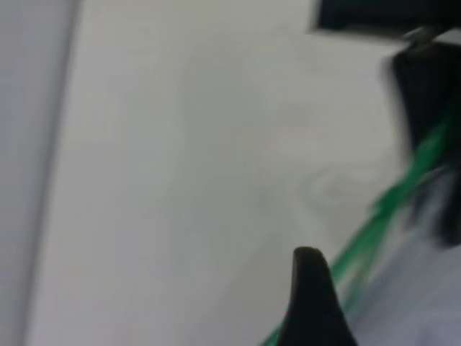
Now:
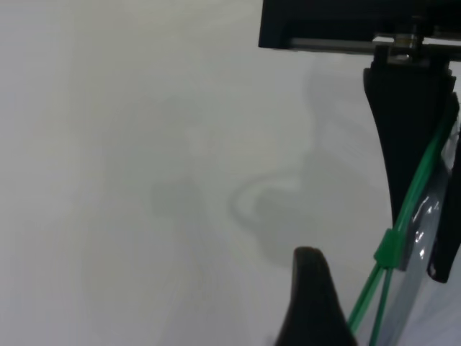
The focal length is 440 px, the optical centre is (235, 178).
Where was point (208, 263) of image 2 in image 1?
[284, 241]
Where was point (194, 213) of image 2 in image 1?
[278, 193]
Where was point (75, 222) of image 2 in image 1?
[175, 187]
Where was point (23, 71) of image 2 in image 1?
[150, 53]
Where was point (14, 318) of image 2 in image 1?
[115, 260]
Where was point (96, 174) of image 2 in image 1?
[197, 148]
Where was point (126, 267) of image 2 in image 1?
[211, 232]
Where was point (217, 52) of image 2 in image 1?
[324, 46]
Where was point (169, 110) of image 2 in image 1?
[269, 97]
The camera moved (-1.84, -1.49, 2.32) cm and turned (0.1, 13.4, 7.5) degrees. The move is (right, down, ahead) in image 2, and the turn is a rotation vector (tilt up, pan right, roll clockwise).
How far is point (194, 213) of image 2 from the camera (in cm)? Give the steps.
Same point in image 1: (278, 193)
Lens distortion: small
Corrected for the turn = (278, 193) rotated by (-0.1, -13.4, -7.5) degrees = (177, 195)
Parallax in y = 195 - 213 = -18 px
Pixels from centre = 195 - 178 = 17 px
Depth = (focal length * move down - pixels from centre * move ahead) / parallax = (440 * (-1.49) - 17 * 2.32) / (-18) = (-655.6 - 39.44) / (-18) = -695.04 / (-18) = 38.6 cm
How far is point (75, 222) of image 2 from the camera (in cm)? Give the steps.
Same point in image 1: (175, 187)
Lens distortion: small
Corrected for the turn = (175, 187) rotated by (-0.1, -13.4, -7.5) degrees = (67, 204)
Parallax in y = 204 - 222 = -18 px
Pixels from centre = 204 - 178 = 26 px
Depth = (focal length * move down - pixels from centre * move ahead) / parallax = (440 * (-1.49) - 26 * 2.32) / (-18) = (-655.6 - 60.32) / (-18) = -715.92 / (-18) = 39.8 cm
